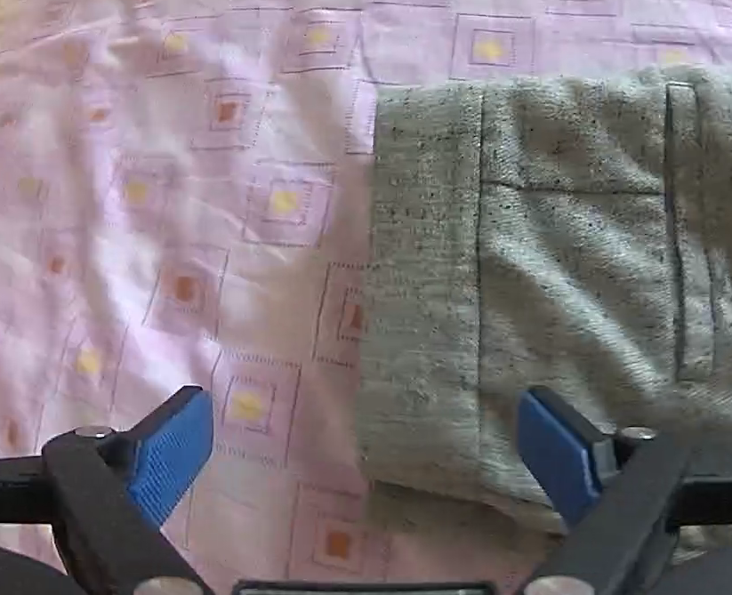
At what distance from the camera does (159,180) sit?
0.30 metres

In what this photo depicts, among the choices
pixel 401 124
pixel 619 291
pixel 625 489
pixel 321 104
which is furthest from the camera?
pixel 321 104

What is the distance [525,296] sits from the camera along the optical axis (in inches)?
8.77

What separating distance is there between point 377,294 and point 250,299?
0.186 feet

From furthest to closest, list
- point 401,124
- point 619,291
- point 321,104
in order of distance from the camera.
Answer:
point 321,104 → point 401,124 → point 619,291

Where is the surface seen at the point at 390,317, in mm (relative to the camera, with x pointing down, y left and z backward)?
(7, -9, -237)

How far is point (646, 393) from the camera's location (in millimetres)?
204

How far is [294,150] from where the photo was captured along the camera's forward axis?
285 mm

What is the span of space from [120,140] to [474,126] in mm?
179

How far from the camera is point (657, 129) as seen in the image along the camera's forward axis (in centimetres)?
22.9

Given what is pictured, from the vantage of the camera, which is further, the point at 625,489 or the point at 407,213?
the point at 407,213

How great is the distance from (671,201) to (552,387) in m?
0.08

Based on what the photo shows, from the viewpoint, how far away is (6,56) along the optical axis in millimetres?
367

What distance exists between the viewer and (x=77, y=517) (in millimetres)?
76

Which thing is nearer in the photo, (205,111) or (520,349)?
(520,349)

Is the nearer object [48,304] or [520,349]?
[520,349]

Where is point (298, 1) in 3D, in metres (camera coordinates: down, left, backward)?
(-0.150, 0.035, -0.315)

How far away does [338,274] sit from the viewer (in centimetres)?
26.1

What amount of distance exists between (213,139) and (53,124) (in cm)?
10.9

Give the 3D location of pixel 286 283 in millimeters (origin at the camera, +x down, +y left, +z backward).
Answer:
(-6, 32, -265)

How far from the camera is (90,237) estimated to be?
11.72 inches

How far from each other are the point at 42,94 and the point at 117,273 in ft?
0.47

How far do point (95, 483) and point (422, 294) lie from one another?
16.4cm
